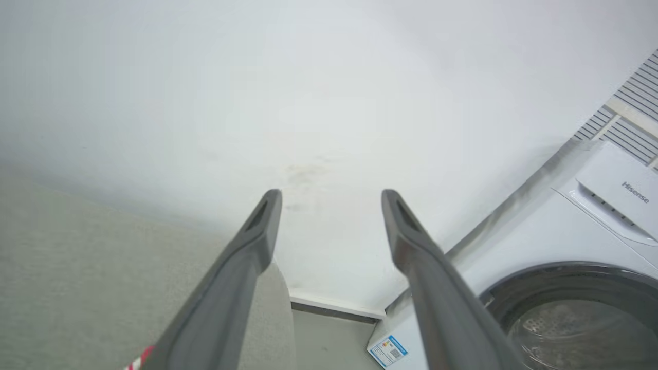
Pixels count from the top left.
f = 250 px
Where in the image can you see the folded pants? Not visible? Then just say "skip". skip
Find the white wall and give the pixel. Not visible? Then just say "skip". (329,103)
